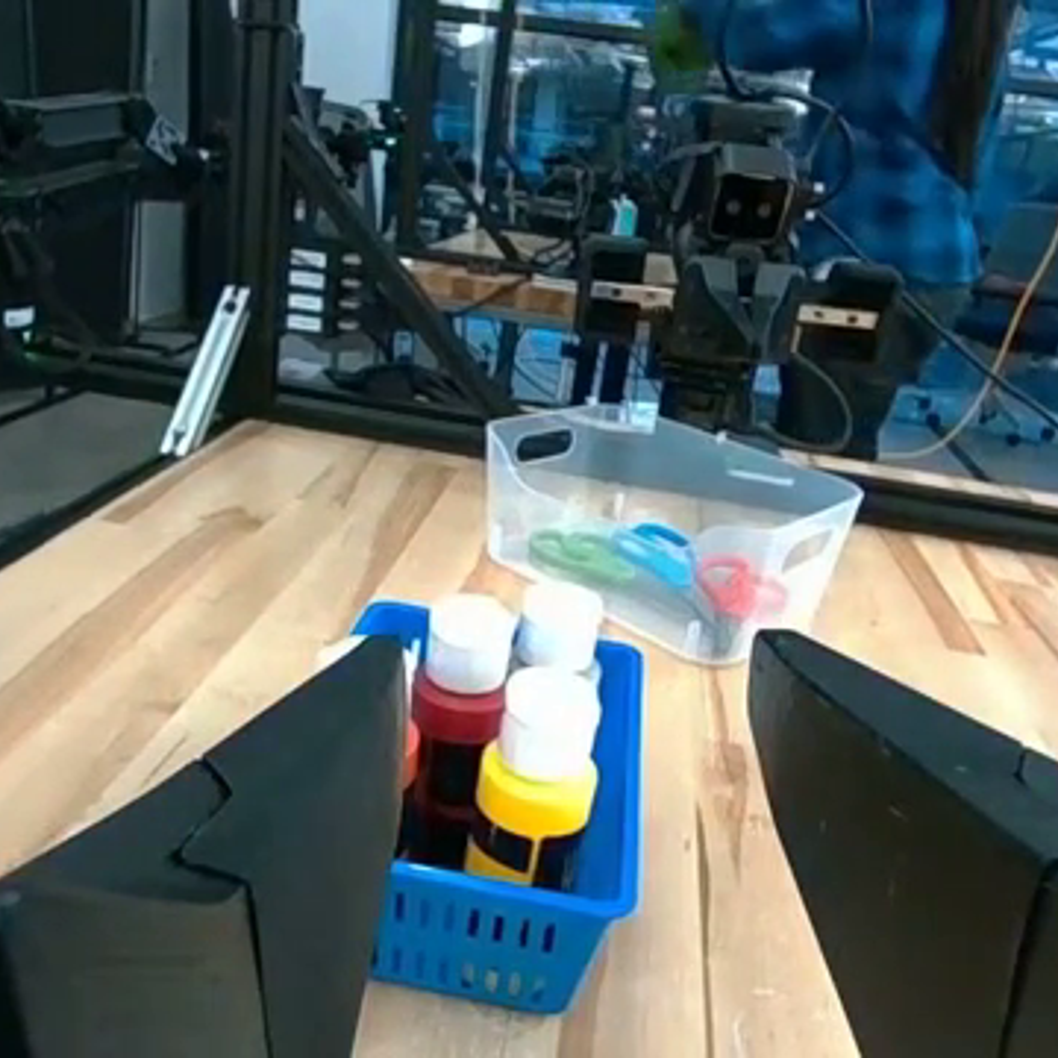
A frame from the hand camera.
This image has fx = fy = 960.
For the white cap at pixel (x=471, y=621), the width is 2.5 centimetres.
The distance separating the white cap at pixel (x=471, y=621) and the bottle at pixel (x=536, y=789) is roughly 5.9 centimetres.
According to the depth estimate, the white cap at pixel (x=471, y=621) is 30.0 centimetres from the camera.
